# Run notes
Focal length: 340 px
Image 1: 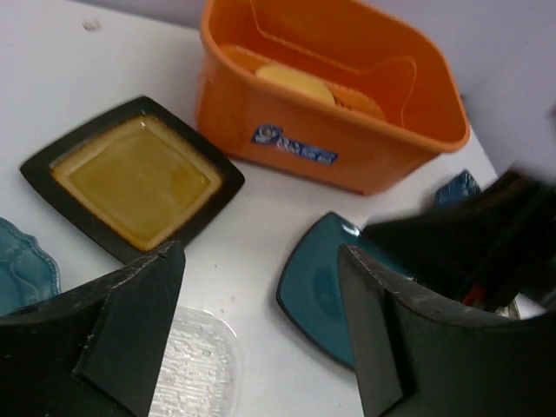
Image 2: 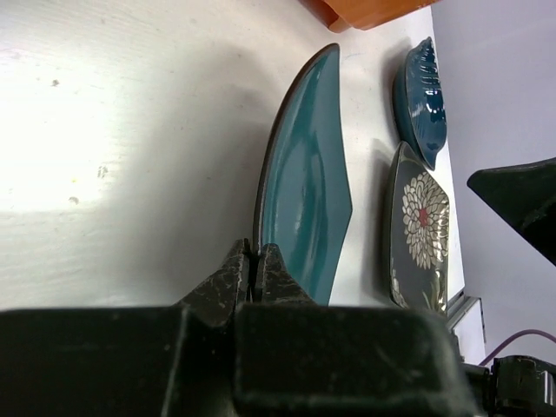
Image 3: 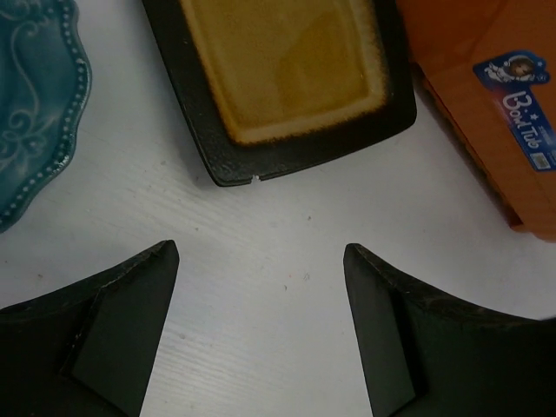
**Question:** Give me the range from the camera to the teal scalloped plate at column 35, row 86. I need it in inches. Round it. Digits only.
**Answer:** 7

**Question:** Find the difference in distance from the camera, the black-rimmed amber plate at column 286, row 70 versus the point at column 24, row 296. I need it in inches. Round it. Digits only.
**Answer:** 3

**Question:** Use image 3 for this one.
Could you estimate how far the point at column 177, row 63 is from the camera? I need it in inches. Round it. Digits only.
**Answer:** 8

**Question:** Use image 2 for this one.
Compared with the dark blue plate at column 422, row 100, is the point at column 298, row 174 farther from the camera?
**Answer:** No.

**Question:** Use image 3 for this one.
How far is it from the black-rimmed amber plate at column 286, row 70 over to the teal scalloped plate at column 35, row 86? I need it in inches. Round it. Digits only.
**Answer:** 6

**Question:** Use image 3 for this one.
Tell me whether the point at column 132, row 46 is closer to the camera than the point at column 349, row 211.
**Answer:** Yes.

